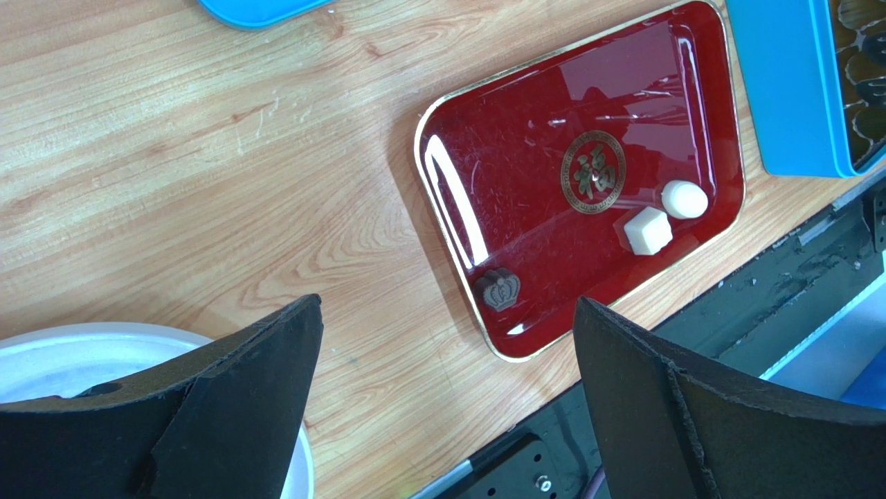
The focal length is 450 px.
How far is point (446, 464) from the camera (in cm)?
30.1
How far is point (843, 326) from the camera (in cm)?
46.8
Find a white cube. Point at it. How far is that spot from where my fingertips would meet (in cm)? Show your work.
Where the fingertips would meet: pixel (447, 311), depth: about 14.9 cm
White cube: pixel (646, 229), depth: about 30.7 cm
Ahead = object depth - fingertip depth = 30.7 - 14.9 = 15.8 cm
Right of the fingertips: about 13.6 cm
Down from the fingertips: about -3.5 cm
Distance = sqrt(ahead^2 + right^2 + down^2) = sqrt(15.8^2 + 13.6^2 + (-3.5)^2) = 21.1 cm
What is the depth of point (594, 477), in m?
0.347
